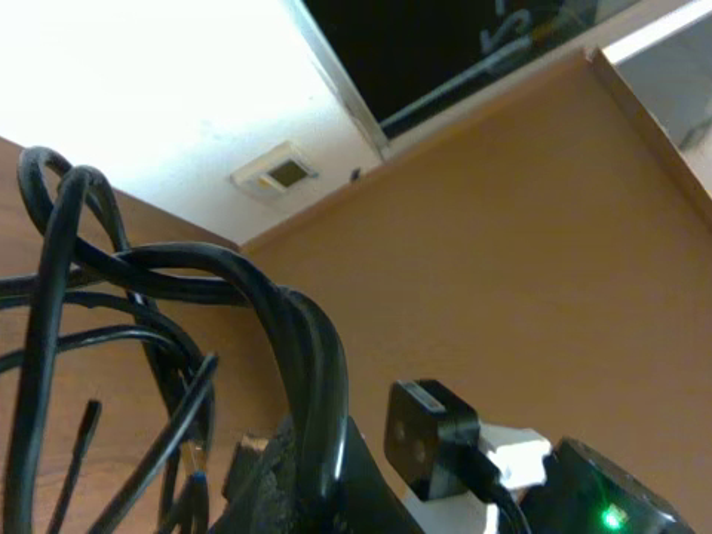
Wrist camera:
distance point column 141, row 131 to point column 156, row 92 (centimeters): 7.5
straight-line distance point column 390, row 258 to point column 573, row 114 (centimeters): 42.9
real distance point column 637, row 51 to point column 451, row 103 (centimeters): 33.7
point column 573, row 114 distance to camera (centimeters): 91.3
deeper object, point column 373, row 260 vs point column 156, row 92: point column 373, row 260
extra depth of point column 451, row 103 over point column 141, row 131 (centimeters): 33.1
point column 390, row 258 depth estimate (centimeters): 97.5
